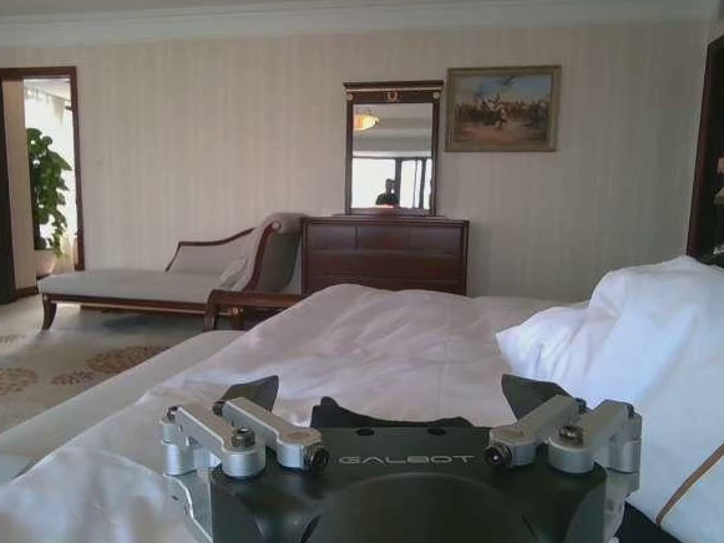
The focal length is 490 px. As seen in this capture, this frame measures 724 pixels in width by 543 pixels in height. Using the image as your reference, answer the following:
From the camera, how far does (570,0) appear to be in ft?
10.82

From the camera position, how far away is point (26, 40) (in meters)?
3.91

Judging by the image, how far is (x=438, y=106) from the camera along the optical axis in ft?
11.42

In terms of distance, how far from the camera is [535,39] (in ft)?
11.02

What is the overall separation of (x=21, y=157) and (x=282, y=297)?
3775mm

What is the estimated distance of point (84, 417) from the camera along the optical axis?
1.08 metres

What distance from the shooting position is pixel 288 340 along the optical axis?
1.10 meters

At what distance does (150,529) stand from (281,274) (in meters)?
2.97

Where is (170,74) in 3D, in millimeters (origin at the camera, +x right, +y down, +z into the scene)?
(-1473, -1517, 3774)

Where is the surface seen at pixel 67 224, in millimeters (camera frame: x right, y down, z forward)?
(-2942, -468, 4915)

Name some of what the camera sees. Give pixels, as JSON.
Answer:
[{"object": "black shirt", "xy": [345, 417]}]

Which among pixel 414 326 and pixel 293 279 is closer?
pixel 414 326

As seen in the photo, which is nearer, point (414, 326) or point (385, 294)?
point (414, 326)

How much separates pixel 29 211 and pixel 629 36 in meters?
5.05

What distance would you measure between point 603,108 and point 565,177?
516mm

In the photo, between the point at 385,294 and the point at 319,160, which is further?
the point at 319,160

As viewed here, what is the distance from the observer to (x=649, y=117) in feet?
10.82

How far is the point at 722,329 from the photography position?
1.309 ft
